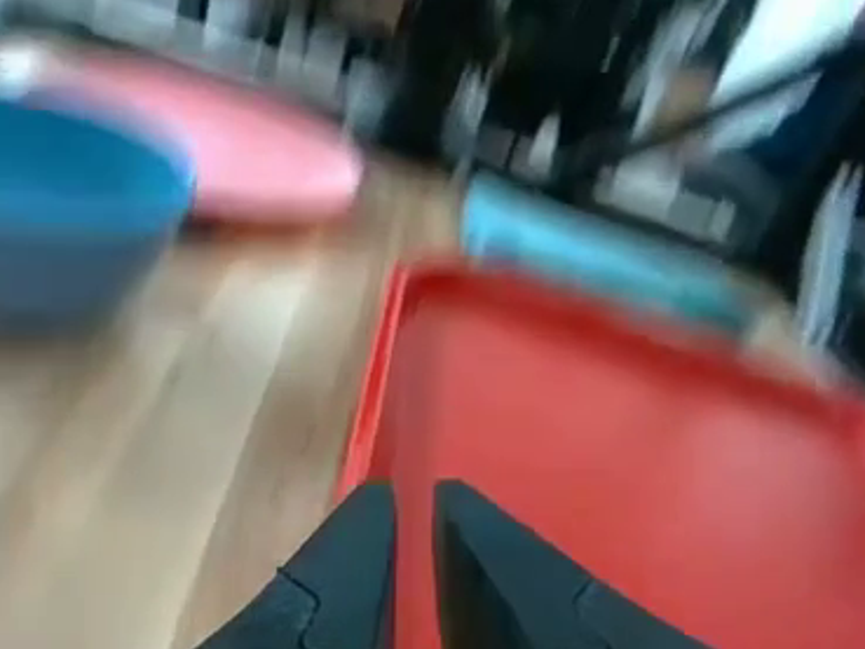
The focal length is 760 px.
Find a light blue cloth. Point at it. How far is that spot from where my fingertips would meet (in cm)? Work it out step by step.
Where the fingertips would meet: at (422, 520), depth ≈ 11.0 cm
Light blue cloth: at (526, 230), depth ≈ 60.5 cm
Ahead = object depth − fingertip depth = 60.5 − 11.0 = 49.5 cm
Right of the fingertips ≈ 12.9 cm
Down from the fingertips ≈ -14.5 cm
Straight-line distance = √(ahead² + right² + down²) = √(49.5² + 12.9² + (-14.5)²) = 53.2 cm
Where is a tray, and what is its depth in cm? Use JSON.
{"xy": [793, 537], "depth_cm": 37.6}
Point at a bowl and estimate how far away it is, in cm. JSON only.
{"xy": [1, 193], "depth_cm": 38.0}
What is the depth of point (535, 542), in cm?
8.3
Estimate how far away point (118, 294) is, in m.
0.335
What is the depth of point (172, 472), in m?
0.294
